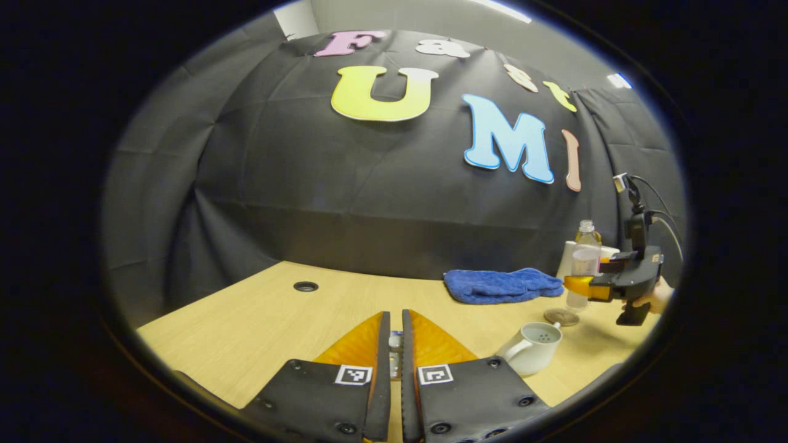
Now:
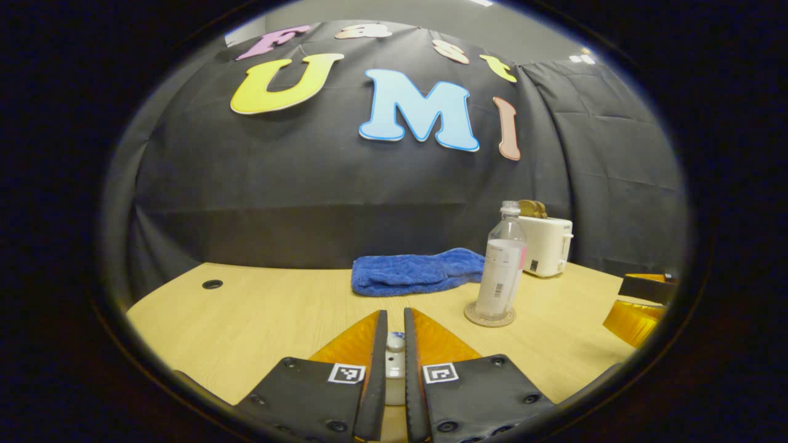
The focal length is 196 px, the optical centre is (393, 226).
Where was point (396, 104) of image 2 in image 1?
[492, 134]
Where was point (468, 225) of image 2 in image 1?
[537, 248]
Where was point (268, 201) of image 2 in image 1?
[375, 209]
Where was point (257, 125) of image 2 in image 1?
[364, 132]
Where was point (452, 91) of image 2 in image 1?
[532, 124]
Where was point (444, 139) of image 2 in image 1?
[529, 171]
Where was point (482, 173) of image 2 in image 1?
[552, 203]
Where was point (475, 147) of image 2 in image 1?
[551, 180]
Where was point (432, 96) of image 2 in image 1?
[518, 128]
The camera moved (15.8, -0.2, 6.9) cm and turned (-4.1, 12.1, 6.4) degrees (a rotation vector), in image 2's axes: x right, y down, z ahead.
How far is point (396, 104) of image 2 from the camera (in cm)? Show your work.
Match in image 1: (492, 134)
Lens distortion: too large to triangulate
Depth ~ 47.9 cm
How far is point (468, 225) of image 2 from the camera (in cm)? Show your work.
Match in image 1: (537, 248)
Lens distortion: too large to triangulate
Depth ~ 60.0 cm
